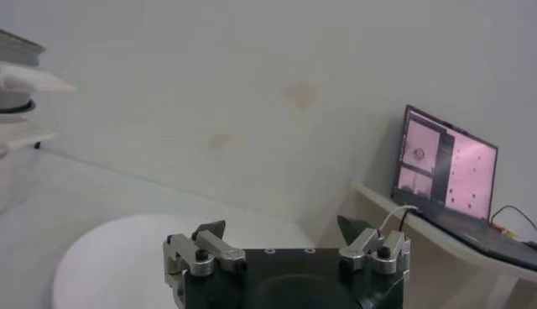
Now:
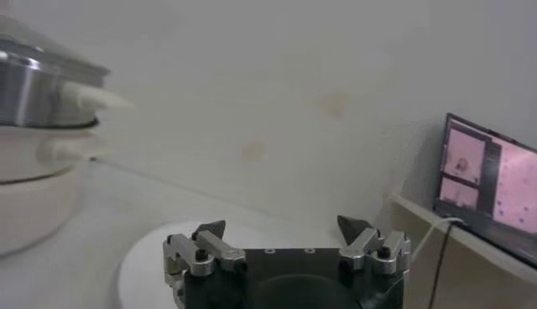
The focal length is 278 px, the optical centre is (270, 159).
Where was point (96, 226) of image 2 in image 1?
[34, 222]
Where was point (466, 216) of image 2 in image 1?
[420, 203]
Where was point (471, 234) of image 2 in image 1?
[425, 221]
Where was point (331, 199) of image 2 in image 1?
[295, 189]
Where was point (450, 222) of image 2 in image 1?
[405, 210]
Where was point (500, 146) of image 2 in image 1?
[453, 137]
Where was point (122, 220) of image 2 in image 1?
[68, 214]
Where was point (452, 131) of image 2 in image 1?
[411, 122]
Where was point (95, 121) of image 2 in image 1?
[29, 105]
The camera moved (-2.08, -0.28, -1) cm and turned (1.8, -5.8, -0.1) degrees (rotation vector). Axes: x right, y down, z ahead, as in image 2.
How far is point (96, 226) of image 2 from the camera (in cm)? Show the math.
In image 1: (34, 222)
Lens distortion: small
Without the rotation = (34, 222) rotated by (-1.8, 5.8, 0.1) degrees = (77, 226)
Parallax in x = 77 - 96 = -19 px
Pixels from centre = 77 - 270 = -193 px
Depth = (focal length × move right - pixels from centre × move ahead) / parallax = (278 × (-2.08) - (-193) × (-1)) / (-19) = (-578.24 - 193) / (-19) = -771.24 / (-19) = 40.6 cm
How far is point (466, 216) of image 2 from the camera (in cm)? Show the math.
In image 1: (420, 203)
Lens distortion: small
Without the rotation = (420, 203) rotated by (-1.8, 5.8, 0.1) degrees = (460, 215)
Parallax in x = 460 - 466 = -6 px, too small to triangulate
Depth ≈ 66.6 cm
